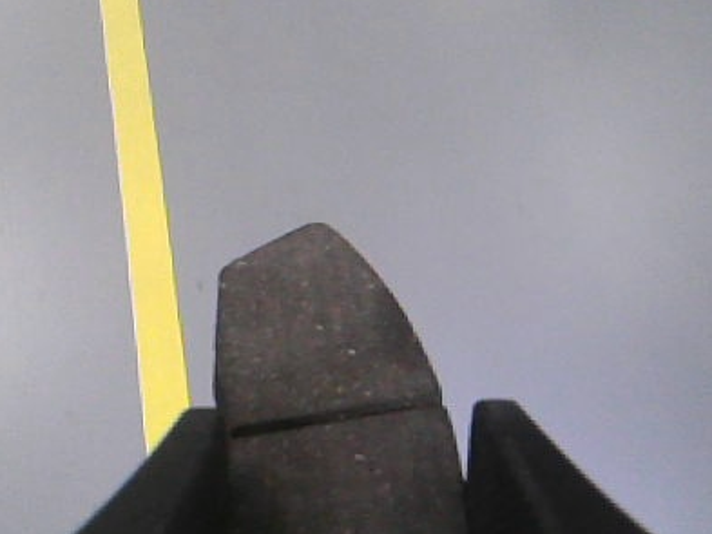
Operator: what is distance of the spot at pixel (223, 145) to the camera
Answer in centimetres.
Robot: 124 centimetres
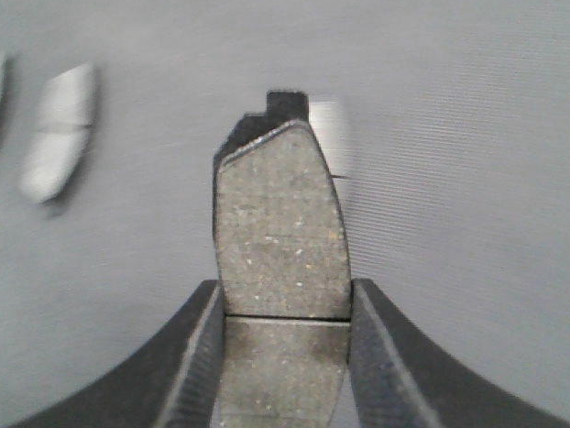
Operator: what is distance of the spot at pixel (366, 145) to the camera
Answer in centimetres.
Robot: 29 centimetres
